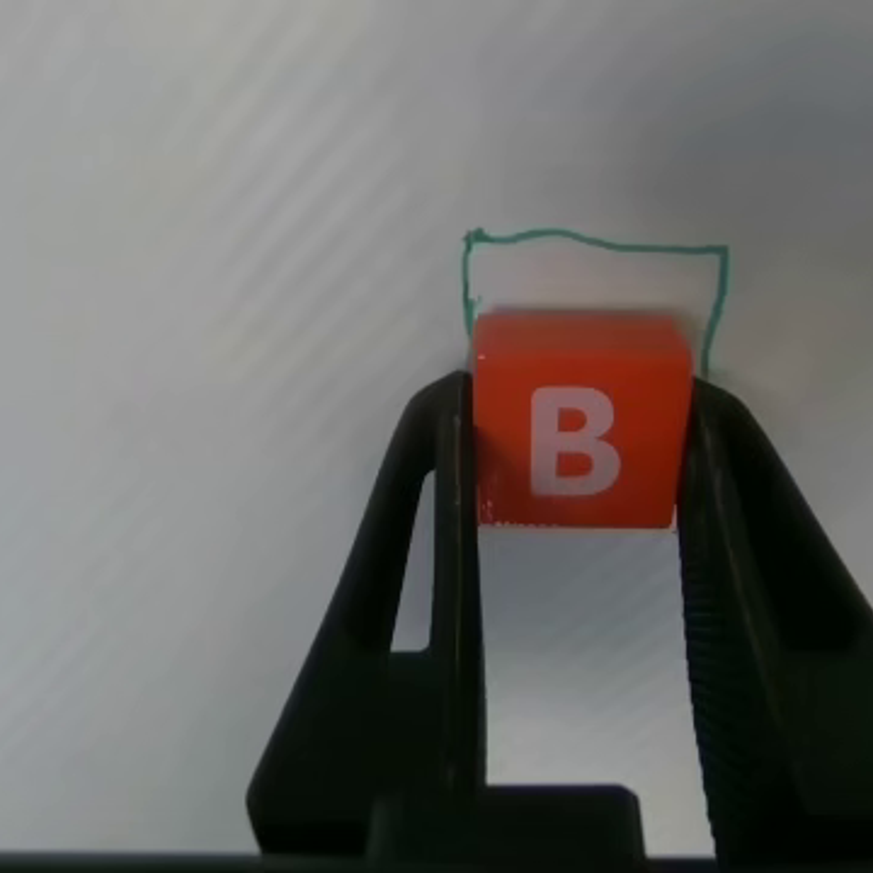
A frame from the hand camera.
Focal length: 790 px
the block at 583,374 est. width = 3.0cm
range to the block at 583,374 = 10.7cm
